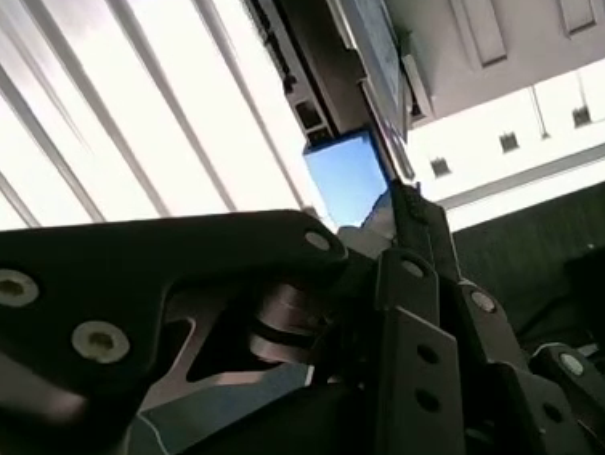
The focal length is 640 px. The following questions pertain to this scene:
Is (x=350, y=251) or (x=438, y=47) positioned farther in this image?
(x=438, y=47)

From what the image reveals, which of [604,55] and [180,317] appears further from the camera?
[604,55]

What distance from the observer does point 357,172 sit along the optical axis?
0.19 meters

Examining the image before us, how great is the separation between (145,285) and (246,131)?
0.28 metres

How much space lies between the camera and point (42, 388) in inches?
2.77

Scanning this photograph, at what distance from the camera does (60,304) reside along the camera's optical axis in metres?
0.08

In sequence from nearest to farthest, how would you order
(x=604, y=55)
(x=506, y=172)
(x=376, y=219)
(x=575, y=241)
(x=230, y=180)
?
(x=376, y=219) → (x=604, y=55) → (x=506, y=172) → (x=230, y=180) → (x=575, y=241)

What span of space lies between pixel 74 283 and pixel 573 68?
29.4 cm

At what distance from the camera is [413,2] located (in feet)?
1.00

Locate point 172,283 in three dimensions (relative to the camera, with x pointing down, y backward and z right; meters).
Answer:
(0.008, -0.090, -0.018)

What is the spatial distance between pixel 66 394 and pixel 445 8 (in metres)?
0.28

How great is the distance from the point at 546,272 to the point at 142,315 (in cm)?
132.3

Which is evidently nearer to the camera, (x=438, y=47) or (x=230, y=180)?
(x=438, y=47)

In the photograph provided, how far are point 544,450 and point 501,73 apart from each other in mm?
268

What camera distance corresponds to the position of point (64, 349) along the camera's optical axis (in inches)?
2.88

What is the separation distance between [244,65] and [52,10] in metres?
0.10

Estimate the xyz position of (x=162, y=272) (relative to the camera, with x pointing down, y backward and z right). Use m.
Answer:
(0.006, -0.091, -0.019)

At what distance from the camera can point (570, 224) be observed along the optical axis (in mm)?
1231

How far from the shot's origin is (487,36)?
30.2 cm

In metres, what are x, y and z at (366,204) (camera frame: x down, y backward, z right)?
(-0.007, -0.192, 0.020)

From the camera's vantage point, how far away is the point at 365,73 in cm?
17.8

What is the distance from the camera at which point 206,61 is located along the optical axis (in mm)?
341

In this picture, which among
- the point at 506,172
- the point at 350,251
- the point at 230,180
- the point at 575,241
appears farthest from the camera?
the point at 575,241
